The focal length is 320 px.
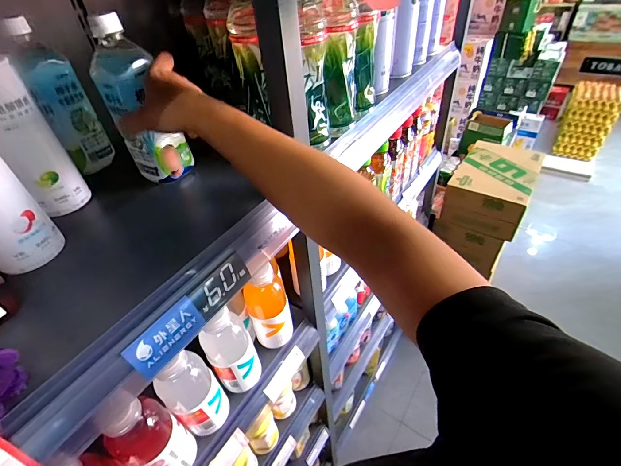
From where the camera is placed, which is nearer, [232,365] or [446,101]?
[232,365]

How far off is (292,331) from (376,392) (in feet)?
3.31

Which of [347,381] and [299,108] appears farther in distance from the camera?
[347,381]

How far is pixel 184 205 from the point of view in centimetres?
48.7

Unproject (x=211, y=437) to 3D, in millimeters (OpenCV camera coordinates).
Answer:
(-146, 302, 477)

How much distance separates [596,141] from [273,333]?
2072 millimetres

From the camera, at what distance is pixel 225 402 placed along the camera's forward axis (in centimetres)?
49.8

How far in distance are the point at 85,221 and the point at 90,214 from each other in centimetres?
1.1

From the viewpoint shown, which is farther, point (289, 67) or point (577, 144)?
point (577, 144)

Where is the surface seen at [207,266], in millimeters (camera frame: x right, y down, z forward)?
(-106, 34, 331)

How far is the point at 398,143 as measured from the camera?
2.438ft

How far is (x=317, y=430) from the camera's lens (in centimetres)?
94.3

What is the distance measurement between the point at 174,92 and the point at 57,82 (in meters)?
0.21

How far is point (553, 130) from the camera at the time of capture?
2.20 m

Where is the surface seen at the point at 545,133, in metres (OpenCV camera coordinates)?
(1.587, -0.675, 2.188)

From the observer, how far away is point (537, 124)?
2.22m

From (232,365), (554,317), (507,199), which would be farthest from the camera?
(554,317)

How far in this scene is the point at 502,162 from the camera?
119.1 centimetres

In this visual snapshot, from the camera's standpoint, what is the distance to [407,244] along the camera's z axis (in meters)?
0.29

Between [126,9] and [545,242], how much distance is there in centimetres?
238.5

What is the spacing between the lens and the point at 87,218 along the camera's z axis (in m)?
0.44

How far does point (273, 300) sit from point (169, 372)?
0.17 meters

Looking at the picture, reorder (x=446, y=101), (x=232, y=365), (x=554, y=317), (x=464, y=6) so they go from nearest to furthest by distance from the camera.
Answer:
1. (x=232, y=365)
2. (x=464, y=6)
3. (x=446, y=101)
4. (x=554, y=317)
